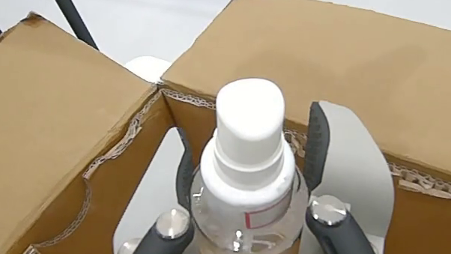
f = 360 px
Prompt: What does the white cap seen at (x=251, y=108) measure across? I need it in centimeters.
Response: 1.6 cm

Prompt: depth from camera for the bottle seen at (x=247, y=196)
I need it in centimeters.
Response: 9.3 cm

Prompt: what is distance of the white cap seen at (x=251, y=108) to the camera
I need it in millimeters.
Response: 84 mm

